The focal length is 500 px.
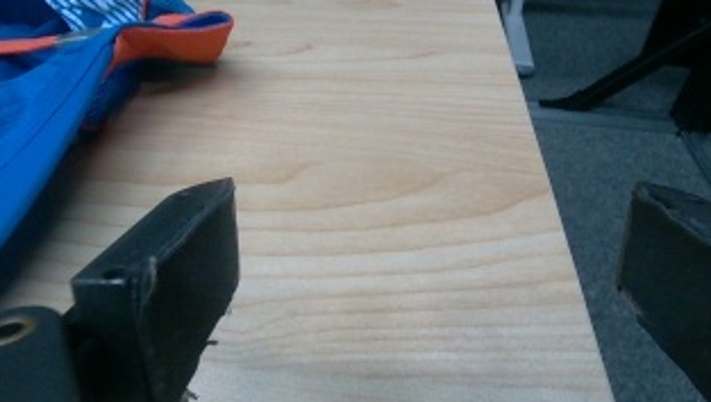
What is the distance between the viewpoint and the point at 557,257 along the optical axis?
160 mm

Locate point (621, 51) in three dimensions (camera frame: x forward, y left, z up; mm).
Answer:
(1543, -862, 487)

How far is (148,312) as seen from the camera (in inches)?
2.53

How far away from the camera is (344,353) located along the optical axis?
0.136 metres

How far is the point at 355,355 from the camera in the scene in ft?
0.445

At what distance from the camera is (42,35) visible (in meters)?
0.234

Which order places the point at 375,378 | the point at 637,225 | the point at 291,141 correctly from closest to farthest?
the point at 637,225, the point at 375,378, the point at 291,141

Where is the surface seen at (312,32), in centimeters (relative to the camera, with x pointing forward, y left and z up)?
(27.6, 2.4, 9.5)

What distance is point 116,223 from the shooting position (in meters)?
0.171

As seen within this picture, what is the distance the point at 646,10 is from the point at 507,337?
210.4 centimetres

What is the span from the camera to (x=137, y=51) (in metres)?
0.203

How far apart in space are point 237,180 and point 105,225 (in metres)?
0.046

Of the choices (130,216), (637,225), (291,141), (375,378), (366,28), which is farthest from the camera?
(366,28)

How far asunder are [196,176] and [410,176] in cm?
8.1

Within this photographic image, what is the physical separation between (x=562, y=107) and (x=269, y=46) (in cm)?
118.3

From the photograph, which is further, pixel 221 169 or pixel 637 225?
pixel 221 169

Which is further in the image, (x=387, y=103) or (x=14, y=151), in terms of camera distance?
(x=387, y=103)

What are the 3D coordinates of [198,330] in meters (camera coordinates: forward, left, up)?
(0.080, 0.025, -0.020)

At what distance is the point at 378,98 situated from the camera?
8.99 inches

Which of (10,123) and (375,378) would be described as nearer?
(375,378)

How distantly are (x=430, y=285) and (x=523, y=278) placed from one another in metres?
0.030

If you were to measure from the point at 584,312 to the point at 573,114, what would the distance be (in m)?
1.271

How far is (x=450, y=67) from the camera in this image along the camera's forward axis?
0.250 m
